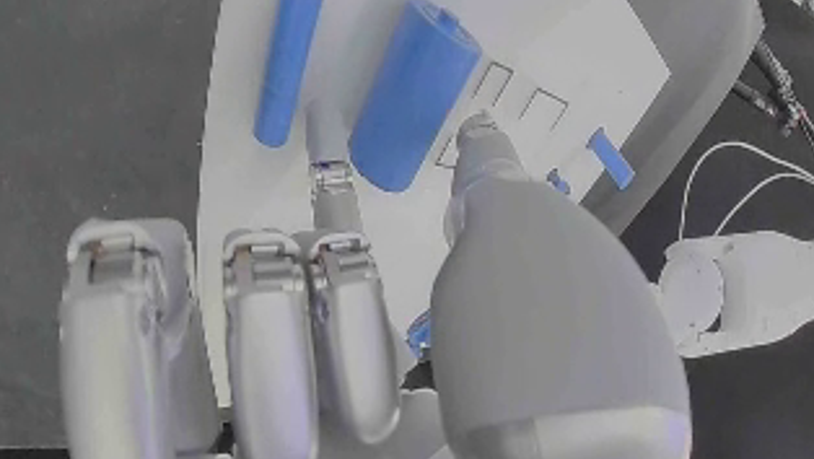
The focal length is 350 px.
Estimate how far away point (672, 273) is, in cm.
31.8
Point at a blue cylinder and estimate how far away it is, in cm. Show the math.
Position in the image: (426, 63)
Opposite edges: (377, 81), (446, 115)
Span in pixels = sqrt((446 - 377)^2 + (115 - 81)^2) = 77 px
True span ≈ 2.9 cm
Distance from the camera = focal length * true span / span in pixels = 350 * 2.9 / 77 = 13.2 cm
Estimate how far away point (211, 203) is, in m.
0.145
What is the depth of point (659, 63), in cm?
28.9
